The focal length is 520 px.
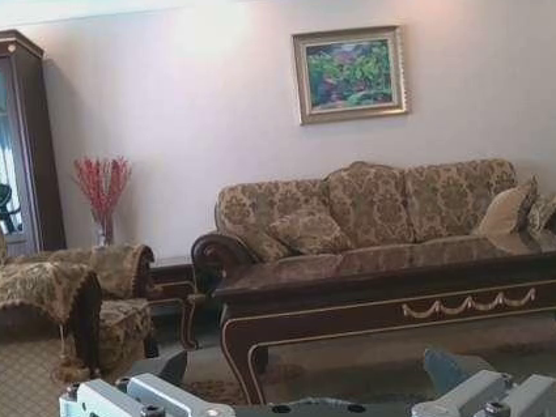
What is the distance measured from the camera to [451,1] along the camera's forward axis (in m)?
3.92

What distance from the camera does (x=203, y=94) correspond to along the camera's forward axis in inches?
151.76

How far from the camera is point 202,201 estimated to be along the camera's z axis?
3.84 m

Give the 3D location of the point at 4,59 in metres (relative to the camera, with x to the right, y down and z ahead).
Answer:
(-1.764, -0.959, 3.391)

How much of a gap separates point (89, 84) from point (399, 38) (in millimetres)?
2299

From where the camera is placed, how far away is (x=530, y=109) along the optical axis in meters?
3.92

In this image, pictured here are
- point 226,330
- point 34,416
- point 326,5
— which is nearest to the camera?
point 34,416

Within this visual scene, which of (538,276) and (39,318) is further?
(538,276)

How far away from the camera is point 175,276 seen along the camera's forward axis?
9.738 ft

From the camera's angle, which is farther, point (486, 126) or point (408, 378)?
point (486, 126)

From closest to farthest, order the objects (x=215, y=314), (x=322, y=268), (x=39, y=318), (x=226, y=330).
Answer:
(x=39, y=318), (x=226, y=330), (x=322, y=268), (x=215, y=314)

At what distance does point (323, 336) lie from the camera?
67.57 inches

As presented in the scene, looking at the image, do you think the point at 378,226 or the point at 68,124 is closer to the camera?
the point at 378,226

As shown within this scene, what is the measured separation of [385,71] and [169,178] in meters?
1.78

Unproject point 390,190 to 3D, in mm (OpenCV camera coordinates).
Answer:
(781, -121, 3586)

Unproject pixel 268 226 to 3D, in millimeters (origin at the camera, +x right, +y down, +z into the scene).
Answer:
(-57, 124, 3364)

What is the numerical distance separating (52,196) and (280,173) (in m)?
1.64

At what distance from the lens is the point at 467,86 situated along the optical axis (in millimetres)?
3913

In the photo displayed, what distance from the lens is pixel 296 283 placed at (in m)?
1.70

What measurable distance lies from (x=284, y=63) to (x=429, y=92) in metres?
1.10

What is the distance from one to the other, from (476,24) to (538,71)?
0.59 metres

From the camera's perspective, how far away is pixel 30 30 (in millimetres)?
3831

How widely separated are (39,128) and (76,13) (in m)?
0.91
